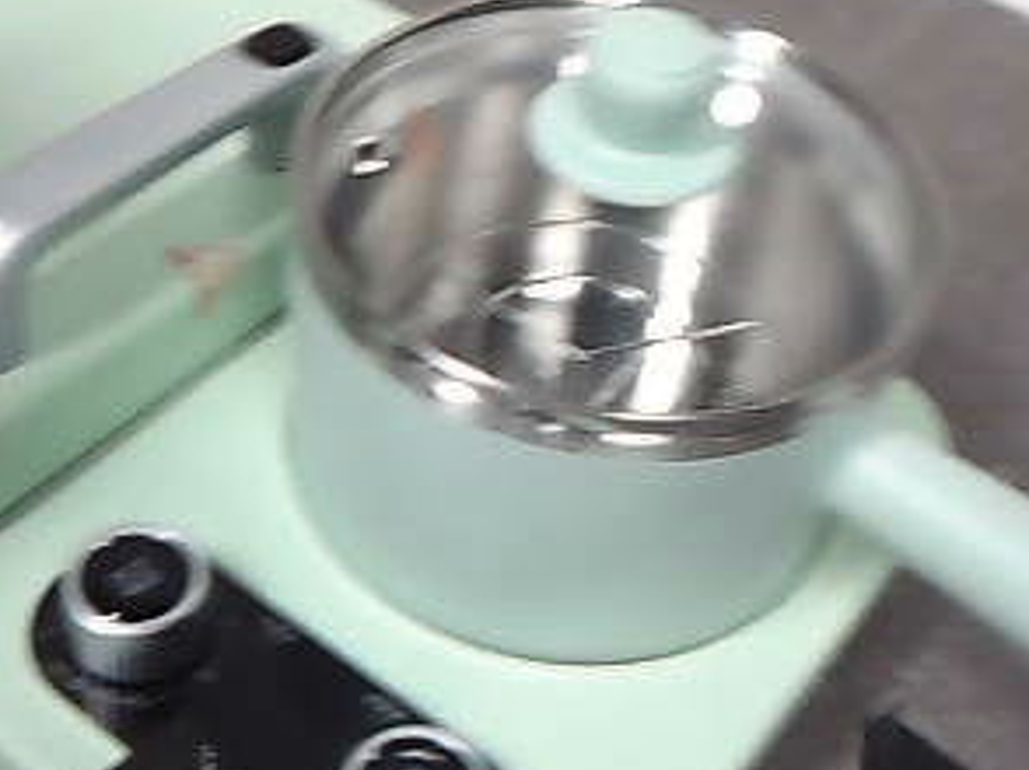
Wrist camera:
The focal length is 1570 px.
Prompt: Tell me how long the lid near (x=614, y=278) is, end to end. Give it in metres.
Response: Looks like 0.155m.

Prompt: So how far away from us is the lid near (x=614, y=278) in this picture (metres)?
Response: Somewhere near 0.437m.

